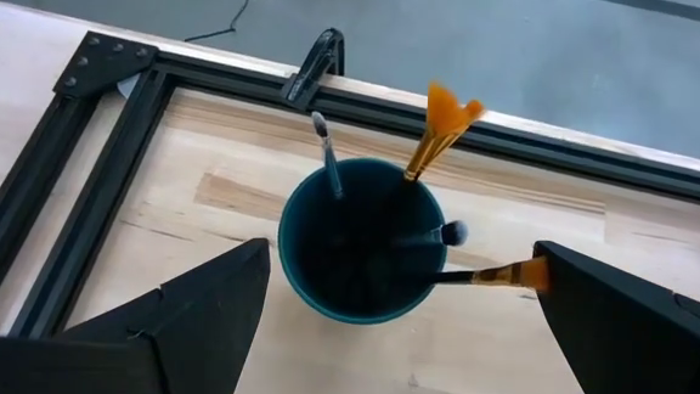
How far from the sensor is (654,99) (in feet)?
4.573

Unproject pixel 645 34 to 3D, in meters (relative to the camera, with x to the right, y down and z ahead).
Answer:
(1.171, -0.642, 1.498)

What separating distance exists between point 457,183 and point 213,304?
10.55 inches

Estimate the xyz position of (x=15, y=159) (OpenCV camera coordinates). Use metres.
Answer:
(-0.258, -0.029, 0.309)

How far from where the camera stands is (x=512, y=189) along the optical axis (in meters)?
0.317

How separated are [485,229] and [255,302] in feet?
0.802

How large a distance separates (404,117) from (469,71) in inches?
47.73

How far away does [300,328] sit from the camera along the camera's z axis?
0.277 meters

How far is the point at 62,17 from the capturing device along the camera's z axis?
355 millimetres

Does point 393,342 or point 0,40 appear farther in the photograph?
point 0,40

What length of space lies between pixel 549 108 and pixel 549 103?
0.021 meters

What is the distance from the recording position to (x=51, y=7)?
1.435m

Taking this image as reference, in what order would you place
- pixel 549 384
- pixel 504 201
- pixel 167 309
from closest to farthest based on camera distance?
pixel 167 309, pixel 549 384, pixel 504 201

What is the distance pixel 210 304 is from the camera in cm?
7.5

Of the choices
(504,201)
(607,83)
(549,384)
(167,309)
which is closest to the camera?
(167,309)

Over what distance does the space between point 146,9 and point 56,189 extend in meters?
1.438

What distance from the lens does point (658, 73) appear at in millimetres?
1434

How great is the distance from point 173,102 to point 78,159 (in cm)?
8.4

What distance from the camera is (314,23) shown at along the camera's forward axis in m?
1.451

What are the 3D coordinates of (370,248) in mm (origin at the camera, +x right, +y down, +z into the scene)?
(13, 32, 245)

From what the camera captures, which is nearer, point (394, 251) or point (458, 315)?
point (394, 251)

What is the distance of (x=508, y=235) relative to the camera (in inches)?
11.97

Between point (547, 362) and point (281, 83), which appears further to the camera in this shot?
point (281, 83)
